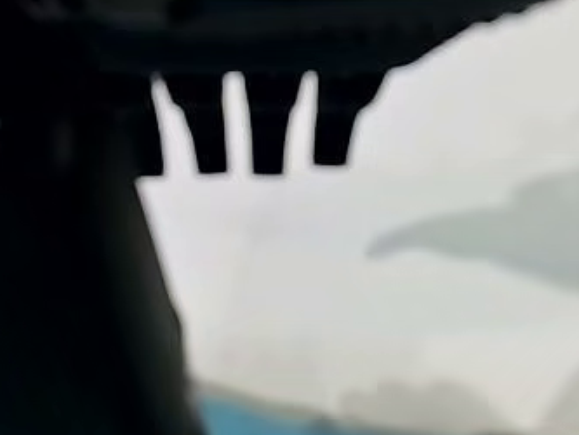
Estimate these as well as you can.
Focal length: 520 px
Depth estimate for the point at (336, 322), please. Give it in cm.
roughly 30.9 centimeters
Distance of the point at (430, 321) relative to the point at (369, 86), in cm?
roughly 19.5 centimeters
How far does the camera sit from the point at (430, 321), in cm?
roughly 27.5 centimeters
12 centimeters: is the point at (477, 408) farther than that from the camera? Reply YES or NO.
YES
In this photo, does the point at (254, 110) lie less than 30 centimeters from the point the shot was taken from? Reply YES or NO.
YES
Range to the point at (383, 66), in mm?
roughly 80 millimeters
